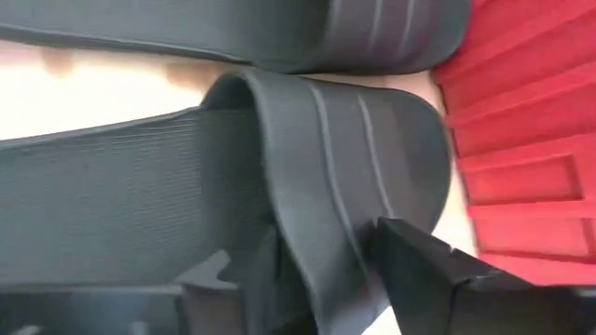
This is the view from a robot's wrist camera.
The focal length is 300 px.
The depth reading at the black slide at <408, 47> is 5.5 inches.
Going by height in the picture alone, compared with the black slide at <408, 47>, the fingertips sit lower.
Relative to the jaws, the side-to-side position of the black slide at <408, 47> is 1.6 inches to the right.
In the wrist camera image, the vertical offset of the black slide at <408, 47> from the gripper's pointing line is 2.3 inches up.
